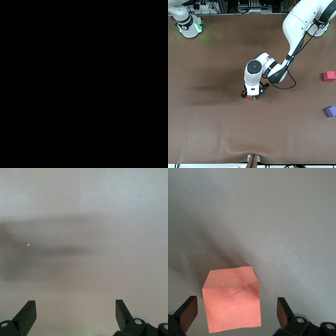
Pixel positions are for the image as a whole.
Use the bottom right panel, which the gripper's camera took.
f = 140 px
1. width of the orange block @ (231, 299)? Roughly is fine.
2 inches
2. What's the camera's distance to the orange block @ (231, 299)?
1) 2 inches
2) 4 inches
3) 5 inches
3
